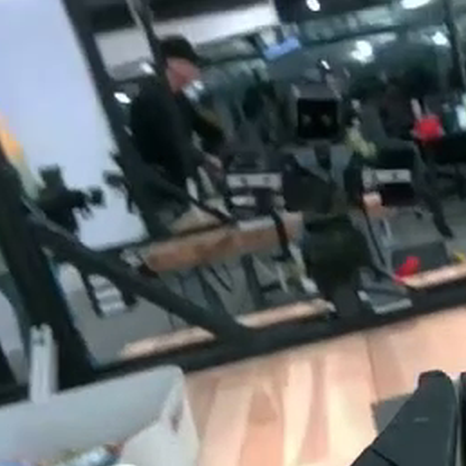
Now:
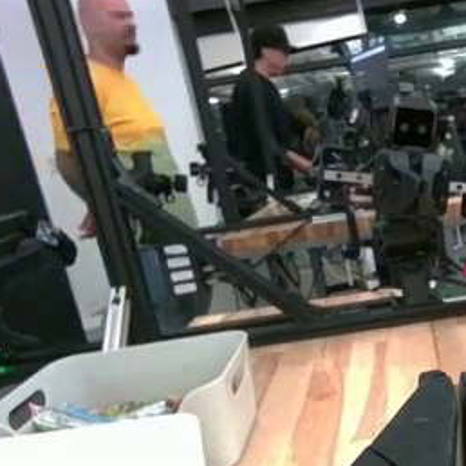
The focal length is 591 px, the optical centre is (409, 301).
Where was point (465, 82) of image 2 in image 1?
[384, 66]
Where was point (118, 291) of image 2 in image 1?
[41, 330]
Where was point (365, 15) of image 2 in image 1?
[277, 5]
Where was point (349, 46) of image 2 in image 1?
[263, 36]
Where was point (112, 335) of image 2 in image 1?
[41, 379]
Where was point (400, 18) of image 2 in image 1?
[313, 6]
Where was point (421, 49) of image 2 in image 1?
[337, 36]
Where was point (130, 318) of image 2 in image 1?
[58, 359]
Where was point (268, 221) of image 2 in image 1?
[193, 230]
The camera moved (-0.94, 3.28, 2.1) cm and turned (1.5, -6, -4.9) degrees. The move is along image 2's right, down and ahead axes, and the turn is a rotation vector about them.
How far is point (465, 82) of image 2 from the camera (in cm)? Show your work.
Same point in image 1: (384, 66)
Lens distortion: small
Without the rotation = (384, 66) rotated by (-1.5, 6, 4.9) degrees = (465, 84)
Shift in y = 84 − 82 = 2 px, too small to triangulate
Depth ≈ 464.2 cm
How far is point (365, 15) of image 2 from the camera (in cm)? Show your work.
Same point in image 1: (277, 5)
Lens distortion: small
Without the rotation = (277, 5) rotated by (-1.5, 6, 4.9) degrees = (366, 21)
Shift in y = 21 − 15 = 6 px, too small to triangulate
Depth ≈ 469.9 cm
